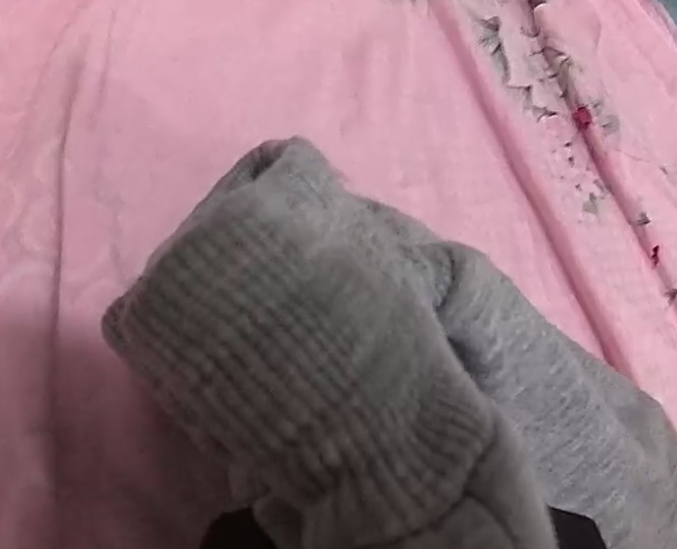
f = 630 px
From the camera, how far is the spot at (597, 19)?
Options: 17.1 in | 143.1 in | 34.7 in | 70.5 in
17.1 in
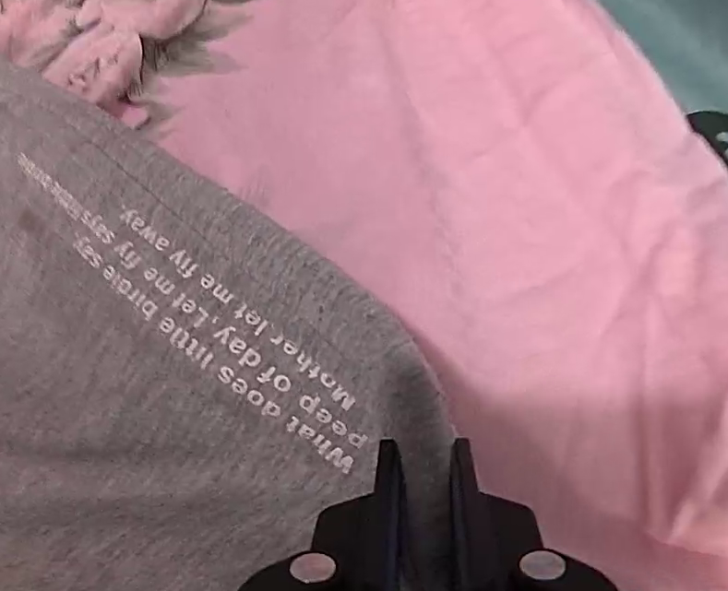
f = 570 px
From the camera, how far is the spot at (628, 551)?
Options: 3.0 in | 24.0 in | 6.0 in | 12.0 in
6.0 in
